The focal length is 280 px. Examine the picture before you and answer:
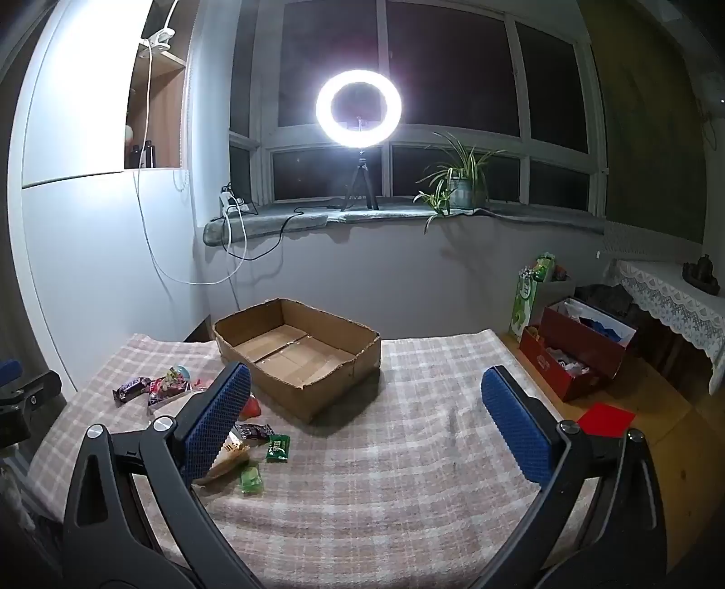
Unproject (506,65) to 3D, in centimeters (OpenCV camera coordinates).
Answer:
(92.8, -143.8, 120.8)

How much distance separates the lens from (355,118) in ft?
2.544

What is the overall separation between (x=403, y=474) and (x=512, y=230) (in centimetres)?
83.1

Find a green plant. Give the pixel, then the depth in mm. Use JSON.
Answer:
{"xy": [454, 178], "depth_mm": 745}

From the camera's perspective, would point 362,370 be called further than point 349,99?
No

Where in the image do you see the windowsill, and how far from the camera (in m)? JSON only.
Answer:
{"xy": [272, 226], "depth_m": 0.809}

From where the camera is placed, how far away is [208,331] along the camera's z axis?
3.016 feet

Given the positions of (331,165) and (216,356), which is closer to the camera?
(216,356)

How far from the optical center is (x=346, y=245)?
2.747ft

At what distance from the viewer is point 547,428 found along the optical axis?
0.208 ft

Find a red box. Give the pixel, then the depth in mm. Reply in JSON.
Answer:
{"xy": [580, 362], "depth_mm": 610}

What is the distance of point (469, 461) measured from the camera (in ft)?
0.819

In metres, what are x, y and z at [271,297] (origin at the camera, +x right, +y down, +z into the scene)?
(-0.309, 0.038, 0.890)

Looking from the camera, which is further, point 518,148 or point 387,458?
point 518,148

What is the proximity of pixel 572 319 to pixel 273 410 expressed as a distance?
2.537 feet

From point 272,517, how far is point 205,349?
36.8 centimetres

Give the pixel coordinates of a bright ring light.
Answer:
(358, 108)

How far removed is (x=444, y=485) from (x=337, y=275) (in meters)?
0.705

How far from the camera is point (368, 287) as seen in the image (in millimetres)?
882

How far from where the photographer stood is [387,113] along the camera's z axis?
2.464ft

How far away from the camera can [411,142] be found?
1406 mm
